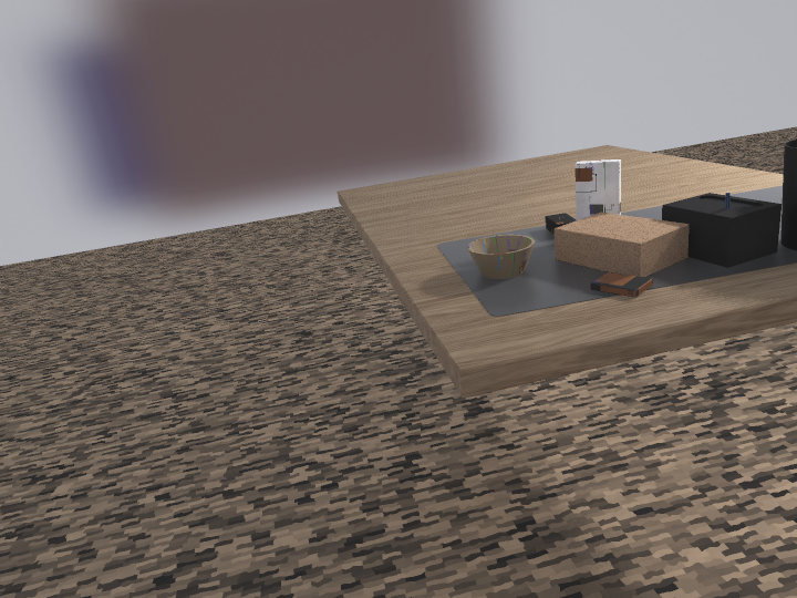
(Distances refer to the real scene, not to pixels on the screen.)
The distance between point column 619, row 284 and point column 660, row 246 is 0.08 m.
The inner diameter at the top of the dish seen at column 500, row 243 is 0.08 m.
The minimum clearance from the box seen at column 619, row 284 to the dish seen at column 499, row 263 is 0.09 m.
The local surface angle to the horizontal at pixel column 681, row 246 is 90 deg.
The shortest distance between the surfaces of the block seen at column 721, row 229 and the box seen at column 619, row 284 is 0.10 m.
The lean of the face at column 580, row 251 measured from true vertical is 0 deg.
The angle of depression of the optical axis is 21 deg.
